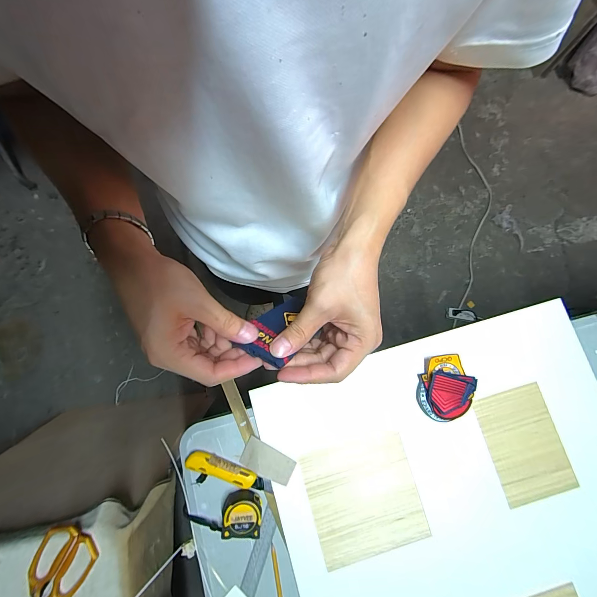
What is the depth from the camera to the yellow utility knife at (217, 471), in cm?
55.9
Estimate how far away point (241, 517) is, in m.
0.512
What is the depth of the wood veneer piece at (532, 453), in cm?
58.3
